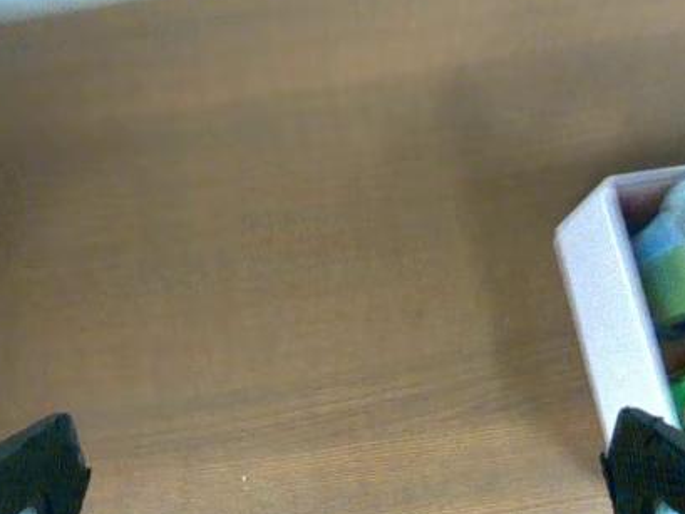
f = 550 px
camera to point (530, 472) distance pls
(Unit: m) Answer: 0.36 meters
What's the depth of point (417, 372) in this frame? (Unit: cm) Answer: 38 centimeters
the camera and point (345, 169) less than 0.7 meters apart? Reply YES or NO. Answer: YES
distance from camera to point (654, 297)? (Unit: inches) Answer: 13 inches
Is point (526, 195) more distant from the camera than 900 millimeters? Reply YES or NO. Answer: NO
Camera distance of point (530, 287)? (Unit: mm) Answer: 394 millimeters
